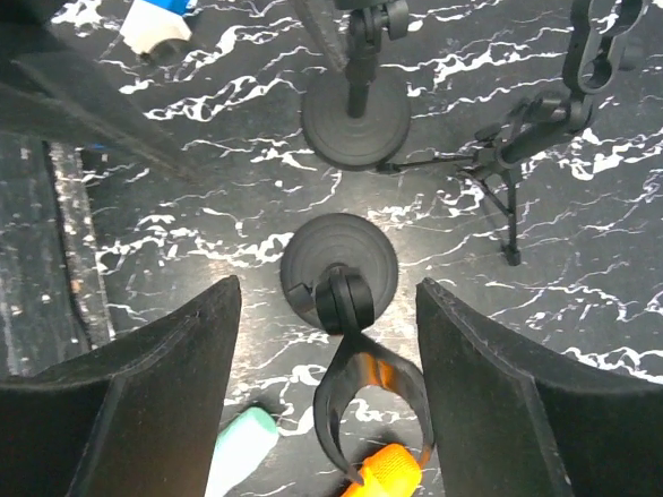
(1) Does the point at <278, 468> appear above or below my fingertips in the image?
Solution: Below
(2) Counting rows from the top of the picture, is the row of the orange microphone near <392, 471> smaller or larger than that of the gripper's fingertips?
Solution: Larger
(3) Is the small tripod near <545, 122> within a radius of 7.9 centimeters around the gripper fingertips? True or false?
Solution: False
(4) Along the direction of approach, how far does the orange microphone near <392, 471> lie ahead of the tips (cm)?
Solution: Approximately 0.9 centimeters
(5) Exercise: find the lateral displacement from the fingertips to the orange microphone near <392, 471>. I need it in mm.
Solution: 55 millimeters right
